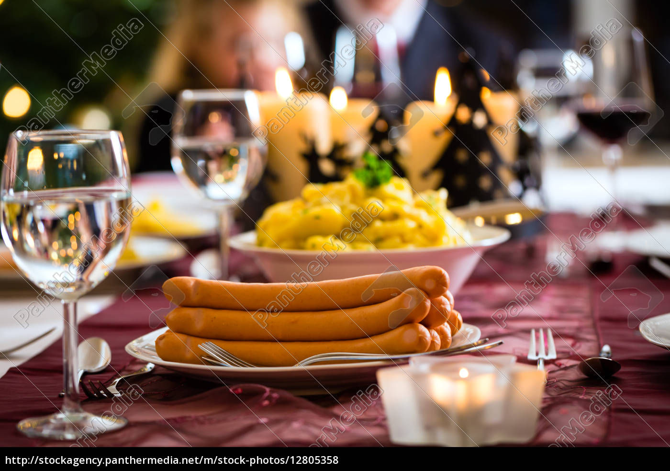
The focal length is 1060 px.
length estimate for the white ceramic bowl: 22.7 centimeters
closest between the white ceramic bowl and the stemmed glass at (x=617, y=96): the white ceramic bowl
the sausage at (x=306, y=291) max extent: 18.3 centimeters
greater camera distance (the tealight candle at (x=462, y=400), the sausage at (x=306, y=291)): the sausage
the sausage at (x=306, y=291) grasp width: 2.2 centimeters
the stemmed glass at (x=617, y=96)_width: 7.9 centimeters
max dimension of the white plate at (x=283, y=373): 22.1 centimeters
